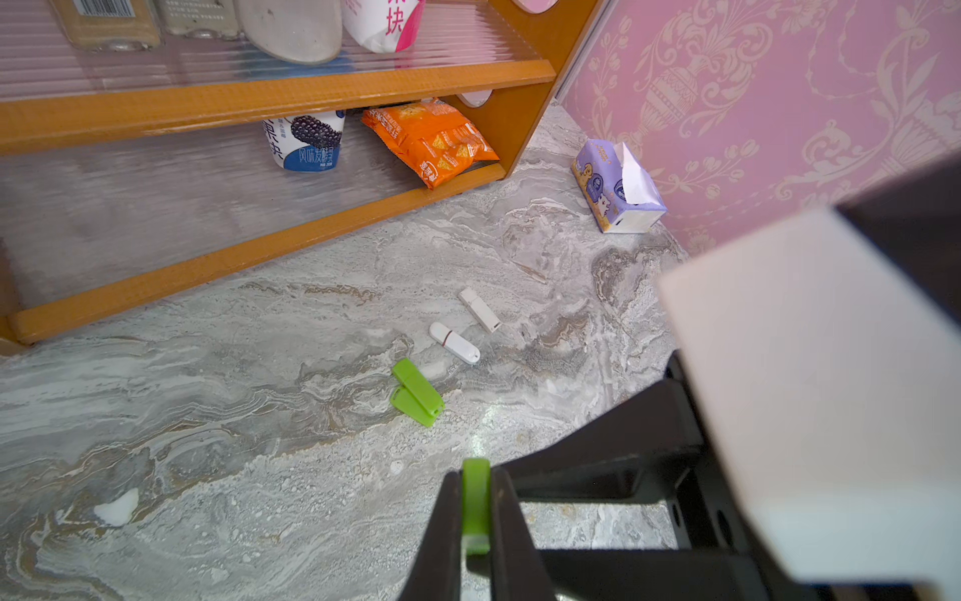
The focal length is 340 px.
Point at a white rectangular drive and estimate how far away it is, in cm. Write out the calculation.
Position in the image: (479, 309)
Edges: (463, 290), (496, 329)
Apparent size = √((496 − 463)² + (329 − 290)²) = 51 px
True size ≈ 5.5 cm
Depth = focal length × true size / apparent size = 340 × 5.5 / 51 = 36.7 cm
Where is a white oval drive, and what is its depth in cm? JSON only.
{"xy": [454, 341], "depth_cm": 34.5}
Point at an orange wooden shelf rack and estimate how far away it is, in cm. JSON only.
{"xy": [261, 98], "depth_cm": 20.6}
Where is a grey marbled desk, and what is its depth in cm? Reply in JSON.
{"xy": [208, 441], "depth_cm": 24.8}
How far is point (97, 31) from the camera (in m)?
0.18
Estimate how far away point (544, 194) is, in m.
0.52
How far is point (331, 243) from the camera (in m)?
0.36
